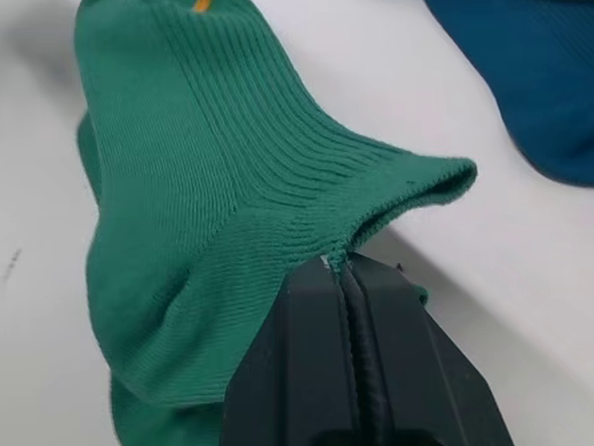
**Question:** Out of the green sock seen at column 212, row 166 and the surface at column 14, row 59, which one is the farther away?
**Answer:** The surface at column 14, row 59.

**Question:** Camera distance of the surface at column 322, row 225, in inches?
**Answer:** Roughly 4.6 in.

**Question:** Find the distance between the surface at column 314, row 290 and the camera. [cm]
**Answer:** Roughly 7.5 cm.

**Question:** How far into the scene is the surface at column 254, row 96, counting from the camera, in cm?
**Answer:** Roughly 18.7 cm.

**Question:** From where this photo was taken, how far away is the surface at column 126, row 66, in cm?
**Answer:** Roughly 21.1 cm.

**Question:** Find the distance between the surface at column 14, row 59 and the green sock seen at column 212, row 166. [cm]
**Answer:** Roughly 21.7 cm.

